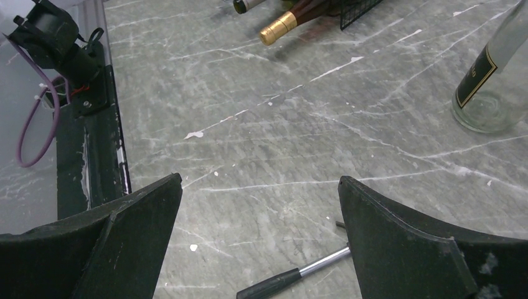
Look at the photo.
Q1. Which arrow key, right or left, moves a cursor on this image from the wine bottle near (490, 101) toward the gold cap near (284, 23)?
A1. left

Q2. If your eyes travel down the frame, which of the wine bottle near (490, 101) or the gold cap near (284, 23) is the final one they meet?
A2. the wine bottle

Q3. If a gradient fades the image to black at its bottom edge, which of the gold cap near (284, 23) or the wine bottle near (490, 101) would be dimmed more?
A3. the wine bottle

